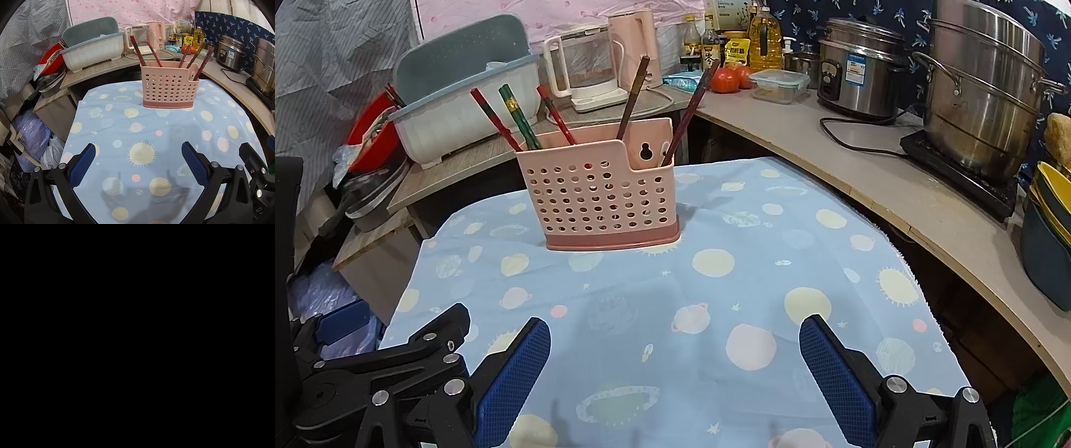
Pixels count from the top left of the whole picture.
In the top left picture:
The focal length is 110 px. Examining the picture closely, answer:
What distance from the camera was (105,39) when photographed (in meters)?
0.472

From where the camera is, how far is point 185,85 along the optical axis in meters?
0.293

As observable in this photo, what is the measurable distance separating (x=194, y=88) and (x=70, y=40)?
834mm

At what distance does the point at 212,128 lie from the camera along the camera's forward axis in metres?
0.270

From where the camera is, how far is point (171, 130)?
0.288 m

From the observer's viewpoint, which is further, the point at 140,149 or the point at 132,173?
the point at 140,149

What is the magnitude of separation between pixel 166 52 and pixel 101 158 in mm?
776

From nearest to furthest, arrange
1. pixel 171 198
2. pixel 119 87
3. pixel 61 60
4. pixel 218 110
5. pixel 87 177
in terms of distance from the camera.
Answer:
1. pixel 171 198
2. pixel 87 177
3. pixel 218 110
4. pixel 119 87
5. pixel 61 60

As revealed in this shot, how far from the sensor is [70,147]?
0.263 m

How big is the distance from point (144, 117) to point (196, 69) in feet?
0.786

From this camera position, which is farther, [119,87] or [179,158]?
[119,87]

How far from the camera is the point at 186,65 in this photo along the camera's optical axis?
0.301 m

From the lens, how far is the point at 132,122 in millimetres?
321

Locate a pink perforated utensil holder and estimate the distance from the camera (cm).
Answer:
[169,86], 29.8 cm

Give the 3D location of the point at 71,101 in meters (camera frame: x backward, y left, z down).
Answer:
(-0.586, 0.433, -0.067)

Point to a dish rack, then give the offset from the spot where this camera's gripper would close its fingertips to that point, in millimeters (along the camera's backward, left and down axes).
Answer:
(93,48), offset (-356, 249, -395)

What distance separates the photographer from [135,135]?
28.6 centimetres

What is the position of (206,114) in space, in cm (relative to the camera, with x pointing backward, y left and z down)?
(-31.5, -24.0, 0.8)

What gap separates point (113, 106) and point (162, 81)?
0.633 feet

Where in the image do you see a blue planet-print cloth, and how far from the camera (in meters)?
(141, 131), 0.296 meters
